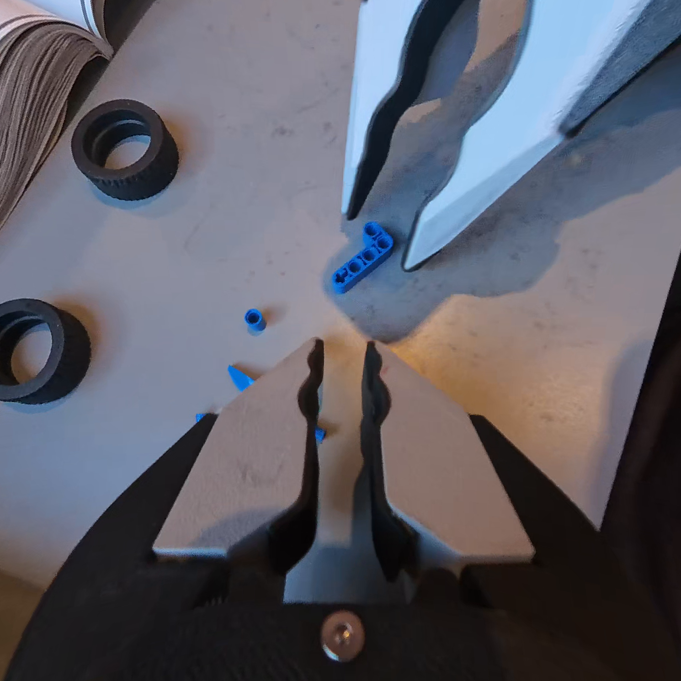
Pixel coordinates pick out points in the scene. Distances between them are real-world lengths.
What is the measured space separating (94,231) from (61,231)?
0.052ft

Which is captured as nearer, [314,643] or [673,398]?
[314,643]

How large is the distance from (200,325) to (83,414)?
2.42 inches

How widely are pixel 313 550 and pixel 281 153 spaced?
177mm

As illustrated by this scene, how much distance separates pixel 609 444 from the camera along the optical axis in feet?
0.46

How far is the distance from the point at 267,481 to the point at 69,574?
0.04 meters

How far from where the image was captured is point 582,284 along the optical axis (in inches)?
6.23

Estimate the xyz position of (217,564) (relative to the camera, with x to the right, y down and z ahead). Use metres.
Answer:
(-0.021, 0.039, 0.059)

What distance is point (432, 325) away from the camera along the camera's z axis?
6.20 inches

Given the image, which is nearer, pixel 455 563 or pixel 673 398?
pixel 455 563

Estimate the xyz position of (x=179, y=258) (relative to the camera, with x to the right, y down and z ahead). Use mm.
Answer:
(-73, -35, 174)

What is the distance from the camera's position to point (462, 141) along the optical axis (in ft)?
0.40

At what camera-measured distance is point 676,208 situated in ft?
0.54

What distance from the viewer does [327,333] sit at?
159 millimetres

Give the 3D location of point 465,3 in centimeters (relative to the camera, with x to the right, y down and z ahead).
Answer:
(4.0, -10.7, 13.2)

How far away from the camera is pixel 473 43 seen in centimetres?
15.6

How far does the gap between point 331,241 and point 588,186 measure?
117 millimetres

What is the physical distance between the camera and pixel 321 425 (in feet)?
0.49

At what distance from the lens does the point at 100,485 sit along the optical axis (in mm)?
147

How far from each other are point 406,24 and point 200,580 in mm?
152
